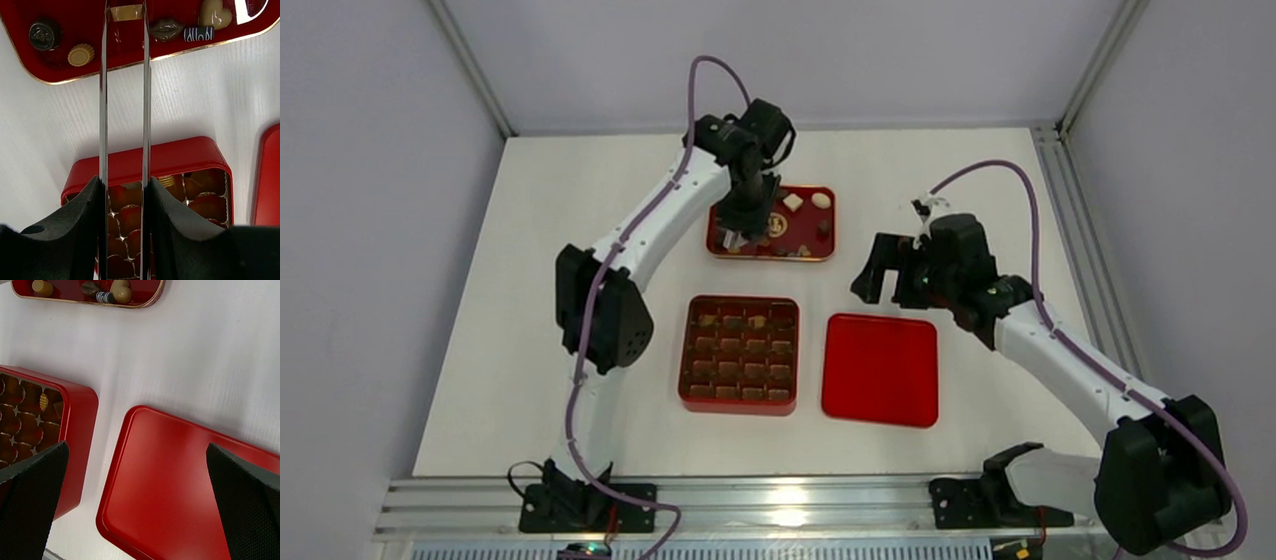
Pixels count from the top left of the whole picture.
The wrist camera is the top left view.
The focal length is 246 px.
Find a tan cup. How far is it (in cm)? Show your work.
Position in the image: (82, 54)
Edges: (68, 61), (93, 48)
Size in the image = sqrt((93 - 68)^2 + (61 - 48)^2) = 28 px
Physical size ≈ 2.6 cm
Distance from the camera = focal length * physical size / size in the image = 246 * 2.6 / 28 = 22.8 cm
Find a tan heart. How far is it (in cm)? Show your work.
Position in the image: (215, 13)
Edges: (199, 14), (231, 14)
Size in the image = 231 - 199 = 32 px
Physical size ≈ 2.7 cm
Distance from the camera = focal length * physical size / size in the image = 246 * 2.7 / 32 = 20.8 cm
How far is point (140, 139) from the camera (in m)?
0.29
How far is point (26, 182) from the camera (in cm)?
32.4
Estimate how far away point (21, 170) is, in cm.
31.5
